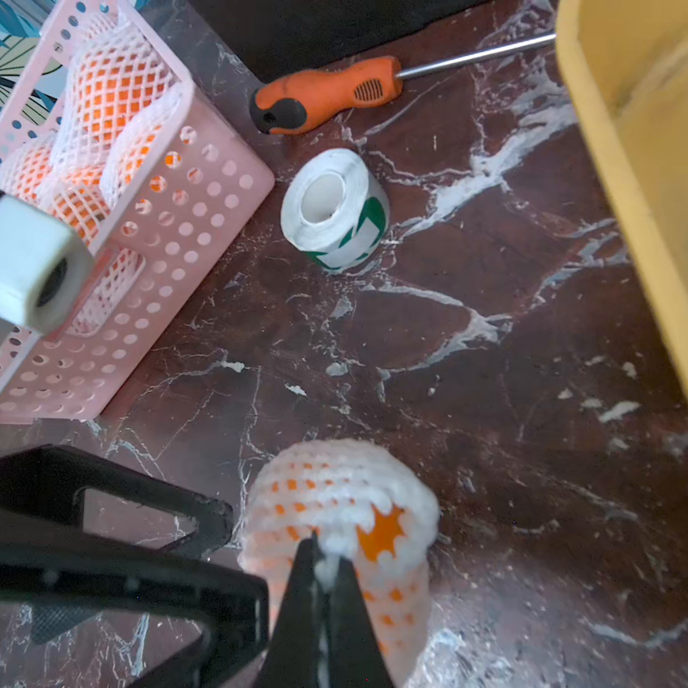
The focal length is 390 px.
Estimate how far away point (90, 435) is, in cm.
32.2
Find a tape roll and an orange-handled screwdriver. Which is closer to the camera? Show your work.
Tape roll: at (335, 218), depth ≈ 19.4 cm
Orange-handled screwdriver: at (300, 101), depth ≈ 23.3 cm
Comparison: 19.4 < 23.3
Closer: tape roll
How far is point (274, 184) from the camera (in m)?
0.262
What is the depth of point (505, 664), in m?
0.138
